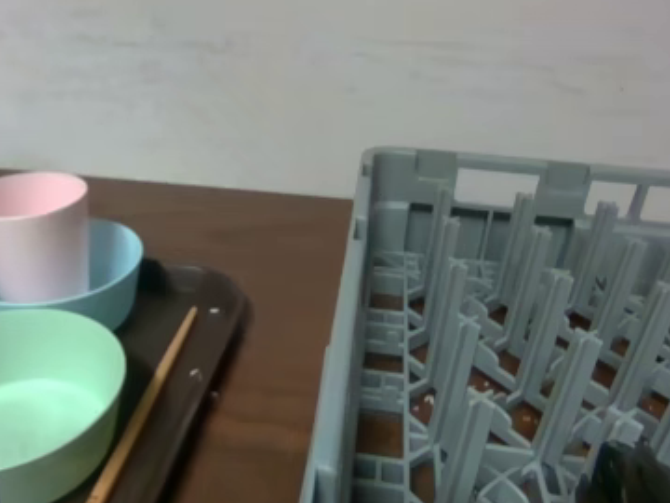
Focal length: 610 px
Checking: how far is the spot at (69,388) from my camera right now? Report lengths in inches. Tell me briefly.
The distance from the camera to the spot at (69,388) is 13in.

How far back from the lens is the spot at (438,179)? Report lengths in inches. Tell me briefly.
The z-distance from the camera to the spot at (438,179) is 18in.

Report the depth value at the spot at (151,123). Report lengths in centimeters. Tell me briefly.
The estimated depth of the spot at (151,123) from the camera is 60cm.

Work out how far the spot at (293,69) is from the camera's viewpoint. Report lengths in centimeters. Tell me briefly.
In this image, the depth of the spot at (293,69) is roughly 57cm.

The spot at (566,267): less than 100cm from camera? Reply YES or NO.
YES

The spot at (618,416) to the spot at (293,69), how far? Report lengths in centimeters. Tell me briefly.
The straight-line distance between the spot at (618,416) and the spot at (293,69) is 40cm.

